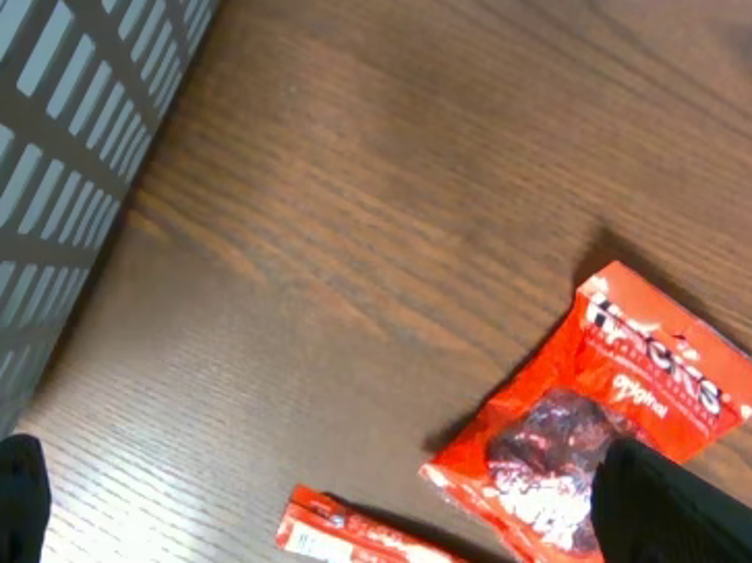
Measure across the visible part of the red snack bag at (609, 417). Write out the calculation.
True span ≈ 15.4 cm
Edges: (503, 538), (696, 319)
Apparent span = √((696 - 503)² + (538 - 319)²) = 292 px
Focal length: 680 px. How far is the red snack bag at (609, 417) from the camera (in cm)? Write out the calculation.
Depth = focal length × true span / apparent span = 680 × 15.4 / 292 = 35.9 cm
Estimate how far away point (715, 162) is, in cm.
39.4
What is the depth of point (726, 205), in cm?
39.1
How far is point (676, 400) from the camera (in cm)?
34.4
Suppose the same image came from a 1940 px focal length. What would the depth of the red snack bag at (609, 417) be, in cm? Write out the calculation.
Depth = focal length × true span / apparent span = 1940 × 15.4 / 292 = 102.3 cm
